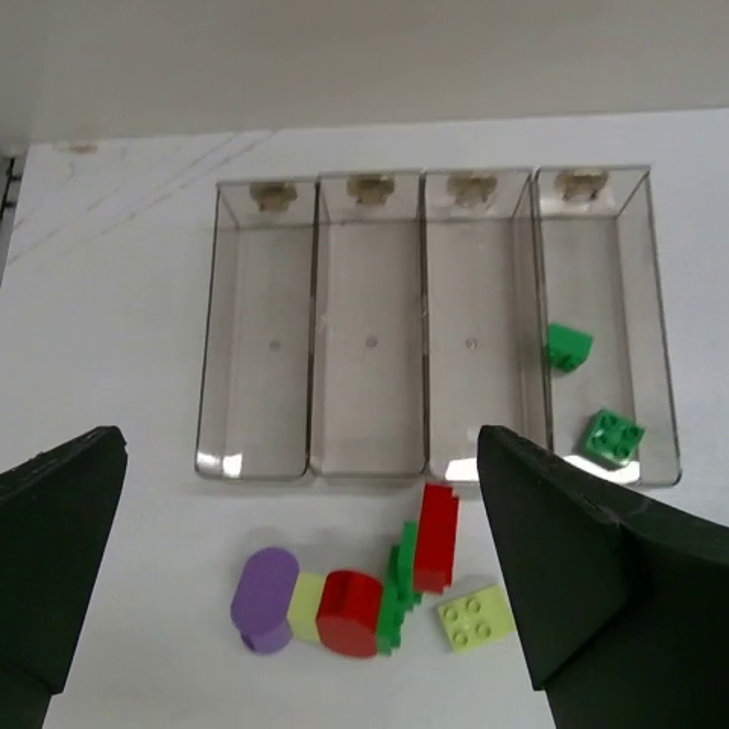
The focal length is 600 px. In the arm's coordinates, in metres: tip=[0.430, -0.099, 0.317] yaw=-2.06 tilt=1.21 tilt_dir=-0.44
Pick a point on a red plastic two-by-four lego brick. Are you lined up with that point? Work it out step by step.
Red plastic two-by-four lego brick: at (439, 508)
Spot straight below the gripper: (359, 525)
Error right in the image ≈ 0.054 m
Error up in the image ≈ 0.006 m
Image right, in the arm's axes = (cos(yaw), sin(yaw)) = (cos(-2.06), sin(-2.06)) = (-0.470, -0.883)
Image up, in the arm's axes = (-sin(yaw), cos(yaw)) = (0.883, -0.470)
Move = error right × image right + error up × image up = 0.054 × (-0.470, -0.883) + 0.006 × (0.883, -0.470) = (-0.020, -0.051) m
Target = tip + move = (0.430, -0.099) + (-0.020, -0.051) = (0.410, -0.150) m
Distance to move = √((-0.020)² + (-0.051)²) = 0.055 m
Lined up (within 0.02 m)? 0.055 ≥ 0.02, so no
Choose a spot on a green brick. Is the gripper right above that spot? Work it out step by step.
Green brick: at (567, 345)
Spot straight below the gripper: (359, 525)
Error right in the image ≈ 0.154 m
Error up in the image ≈ 0.120 m
Image right, in the arm's axes = (cos(yaw), sin(yaw)) = (cos(-2.06), sin(-2.06)) = (-0.470, -0.883)
Image up, in the arm's axes = (-sin(yaw), cos(yaw)) = (0.883, -0.470)
Move = error right × image right + error up × image up = 0.154 × (-0.470, -0.883) + 0.120 × (0.883, -0.470) = (0.034, -0.192) m
Target = tip + move = (0.430, -0.099) + (0.034, -0.192) = (0.464, -0.291) m
Distance to move = √(0.034² + (-0.192)²) = 0.195 m
Lined up (within 0.02 m)? 0.195 ≥ 0.02, so no
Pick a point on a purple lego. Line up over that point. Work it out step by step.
Purple lego: at (263, 596)
Spot straight below the gripper: (359, 525)
Error right in the image ≈ -0.063 m
Error up in the image ≈ -0.048 m
Image right, in the arm's axes = (cos(yaw), sin(yaw)) = (cos(-2.06), sin(-2.06)) = (-0.470, -0.883)
Image up, in the arm's axes = (-sin(yaw), cos(yaw)) = (0.883, -0.470)
Move = error right × image right + error up × image up = -0.063 × (-0.470, -0.883) + (-0.048) × (0.883, -0.470) = (-0.013, 0.078) m
Target = tip + move = (0.430, -0.099) + (-0.013, 0.078) = (0.417, -0.021) m
Distance to move = √((-0.013)² + 0.078²) = 0.079 m
Lined up before moving (within 0.02 m)? 0.079 ≥ 0.02, so no
